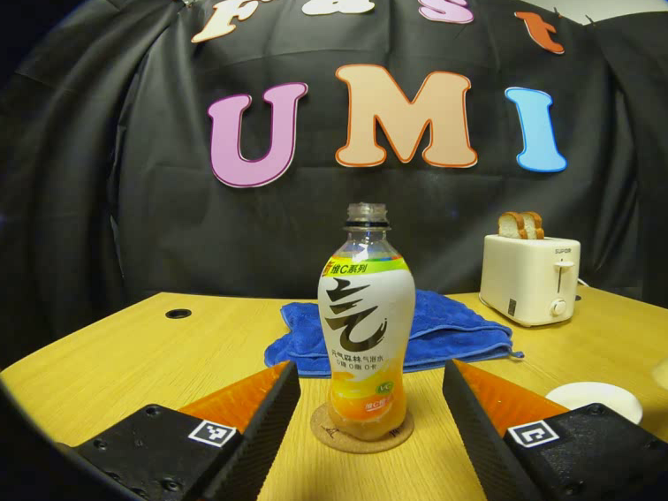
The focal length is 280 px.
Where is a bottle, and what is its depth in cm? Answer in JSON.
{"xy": [364, 296], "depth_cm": 13.7}
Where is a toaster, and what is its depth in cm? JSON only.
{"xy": [529, 267], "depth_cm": 38.6}
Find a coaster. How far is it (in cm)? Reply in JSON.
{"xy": [337, 439], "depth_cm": 16.7}
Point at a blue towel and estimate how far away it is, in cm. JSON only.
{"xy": [455, 333], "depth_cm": 32.4}
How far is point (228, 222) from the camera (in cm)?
60.8
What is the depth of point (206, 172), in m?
0.589
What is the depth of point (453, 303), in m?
0.432
